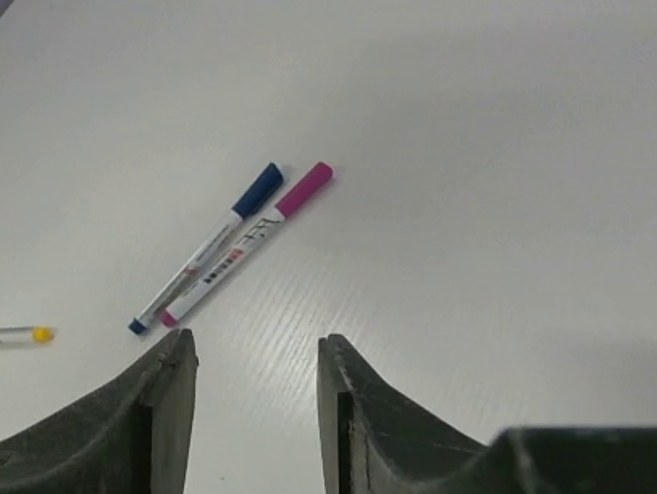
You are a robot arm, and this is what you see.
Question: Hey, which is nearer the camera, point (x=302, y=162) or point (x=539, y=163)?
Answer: Point (x=539, y=163)

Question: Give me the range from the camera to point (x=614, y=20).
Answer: 390 mm

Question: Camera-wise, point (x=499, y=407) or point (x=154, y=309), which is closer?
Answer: Point (x=499, y=407)

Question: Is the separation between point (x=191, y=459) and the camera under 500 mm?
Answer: Yes

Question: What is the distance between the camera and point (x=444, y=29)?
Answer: 438 mm

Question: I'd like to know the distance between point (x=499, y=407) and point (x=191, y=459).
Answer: 162 mm

